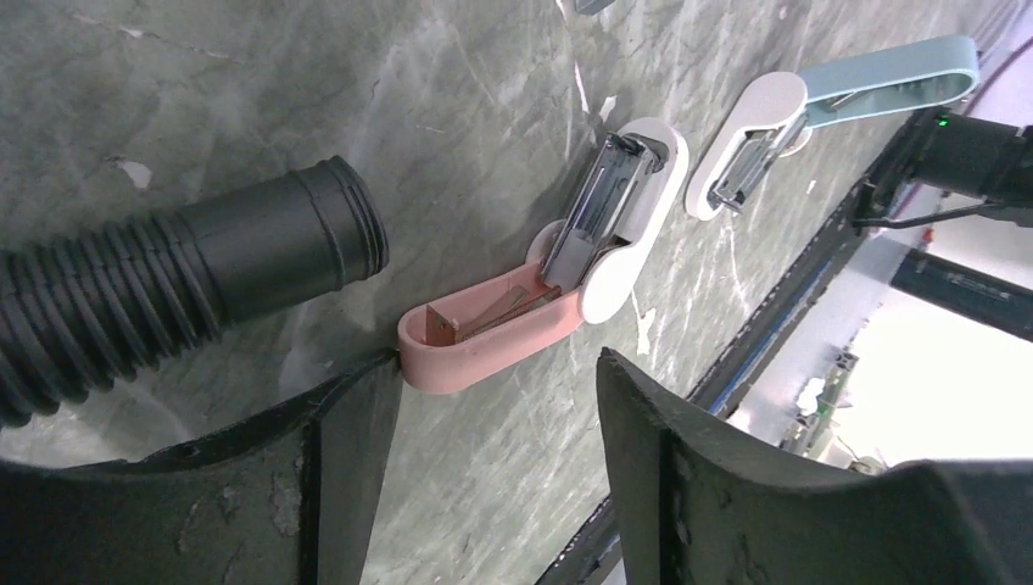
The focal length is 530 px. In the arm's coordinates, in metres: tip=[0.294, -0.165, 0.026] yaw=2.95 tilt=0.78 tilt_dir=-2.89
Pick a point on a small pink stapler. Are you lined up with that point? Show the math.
Small pink stapler: at (468, 334)
Going straight down, the gripper lands at: (493, 357)
Gap right in the picture ≈ -0.003 m
Gap up in the picture ≈ 0.005 m
Picture right, in the arm's axes = (cos(yaw), sin(yaw)) = (cos(2.95), sin(2.95)) = (-0.982, 0.190)
Picture up, in the arm's axes = (-sin(yaw), cos(yaw)) = (-0.190, -0.982)
Move = gap right × picture right + gap up × picture up = -0.003 × (-0.982, 0.190) + 0.005 × (-0.190, -0.982) = (0.002, -0.005) m
Goal = tip + move = (0.294, -0.165) + (0.002, -0.005) = (0.296, -0.170) m
Distance to move = √(0.002² + (-0.005)²) = 0.005 m
Lined up (within 0.02 m)? 0.005 < 0.02, so yes
